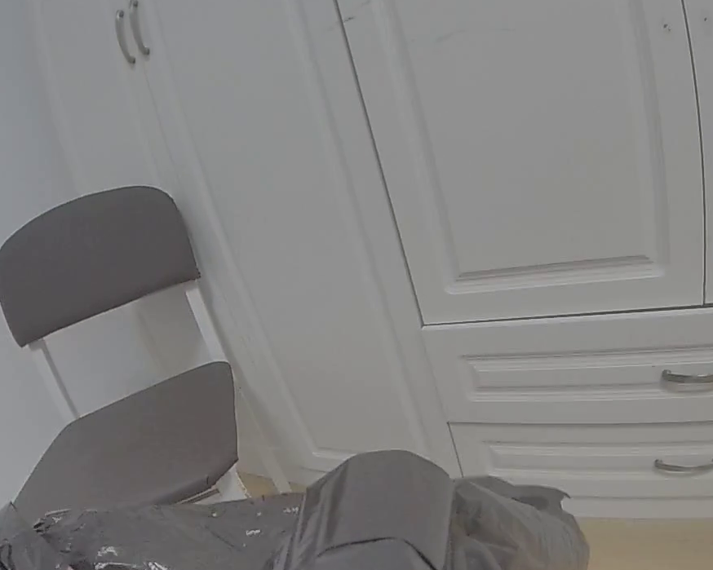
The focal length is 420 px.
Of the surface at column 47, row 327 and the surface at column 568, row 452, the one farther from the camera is the surface at column 47, row 327.
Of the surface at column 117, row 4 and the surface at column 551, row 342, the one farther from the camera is the surface at column 117, row 4.
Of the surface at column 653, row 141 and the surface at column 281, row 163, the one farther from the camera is the surface at column 281, row 163.
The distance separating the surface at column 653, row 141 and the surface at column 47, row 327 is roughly 984 millimeters.
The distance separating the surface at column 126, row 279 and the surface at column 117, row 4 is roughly 508 millimeters.
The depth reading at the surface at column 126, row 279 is 738 millimeters.
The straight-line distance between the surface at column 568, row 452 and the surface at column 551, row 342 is 220 millimeters.
